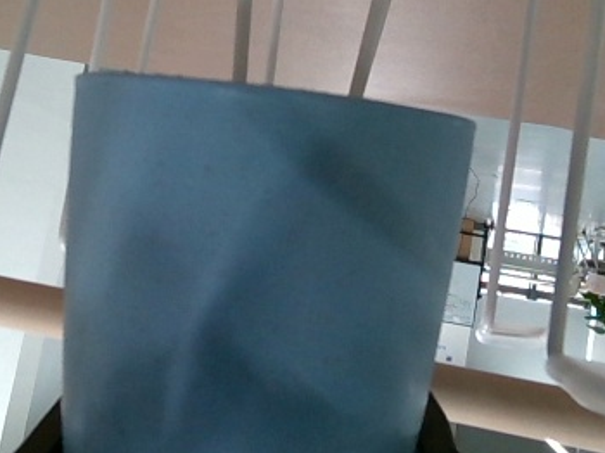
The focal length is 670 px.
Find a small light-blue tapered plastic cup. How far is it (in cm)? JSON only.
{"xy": [261, 232], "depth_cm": 10.3}
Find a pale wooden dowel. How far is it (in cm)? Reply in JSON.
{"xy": [477, 400], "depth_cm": 16.3}
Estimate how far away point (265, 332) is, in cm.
10.5
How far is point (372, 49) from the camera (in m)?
0.167
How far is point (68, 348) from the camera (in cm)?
11.7
